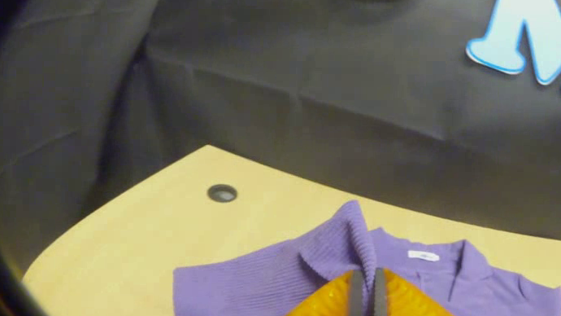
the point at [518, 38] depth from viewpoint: 27.5cm
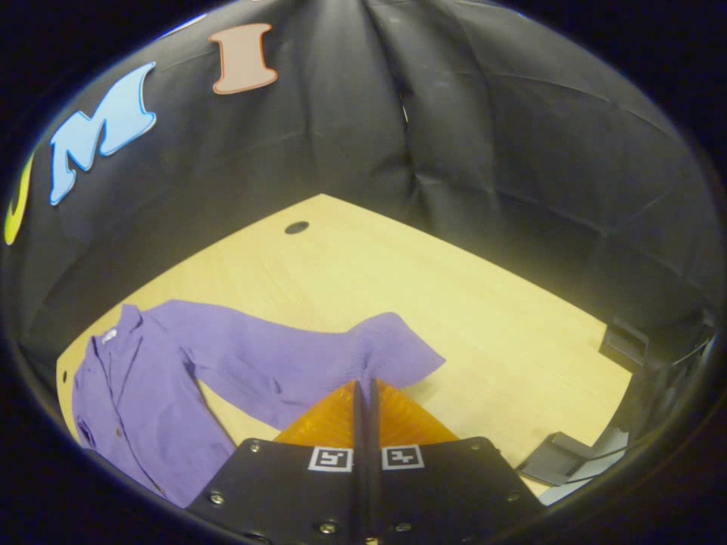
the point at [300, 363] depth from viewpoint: 21.0cm
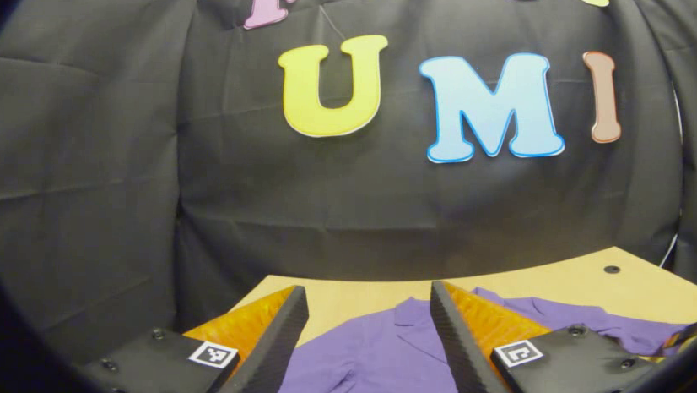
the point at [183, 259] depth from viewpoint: 97.0cm
